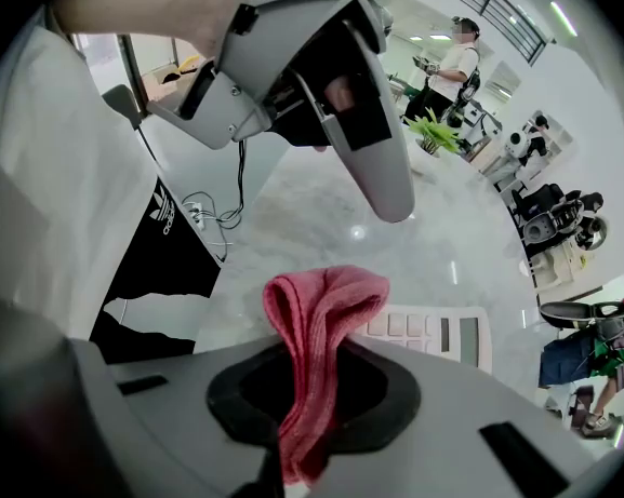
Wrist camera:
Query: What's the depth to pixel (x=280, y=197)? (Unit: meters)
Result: 0.171 m.
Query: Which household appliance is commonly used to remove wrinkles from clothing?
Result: A clothes iron
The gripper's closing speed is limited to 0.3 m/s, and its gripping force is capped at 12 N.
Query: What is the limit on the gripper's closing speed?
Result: The gripper's closing speed is limited to 0.3 m/s.
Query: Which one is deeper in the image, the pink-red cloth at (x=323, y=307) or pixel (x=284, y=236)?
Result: Pixel (x=284, y=236).
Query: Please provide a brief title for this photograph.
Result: Gripper View Over a Glossy Surface
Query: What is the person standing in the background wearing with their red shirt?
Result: The shirt of the person standing in the background is white, not red, and it is worn with dark trousers and a dark cap.
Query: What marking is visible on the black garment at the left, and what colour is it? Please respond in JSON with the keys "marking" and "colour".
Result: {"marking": "Adidas logo", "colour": "white"}
